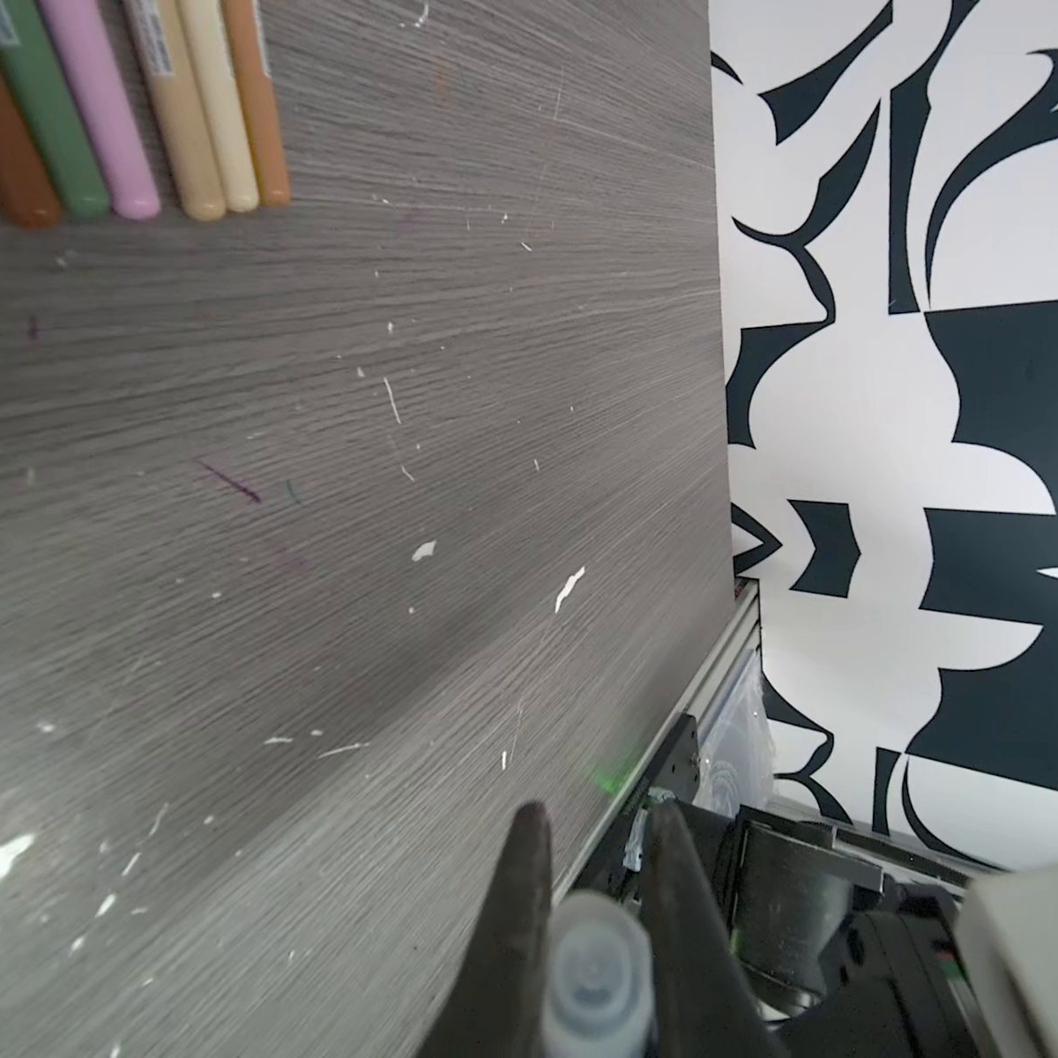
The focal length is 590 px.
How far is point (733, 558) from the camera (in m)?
0.670
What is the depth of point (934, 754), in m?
0.621
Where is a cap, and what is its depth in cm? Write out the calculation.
Location: (593, 975)
Edge pixels: (546, 974), (651, 974)
Apparent span = 651 - 546 = 105 px
True span ≈ 1.1 cm
Depth = focal length * true span / apparent span = 590 * 1.1 / 105 = 6.2 cm
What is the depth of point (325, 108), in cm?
19.4
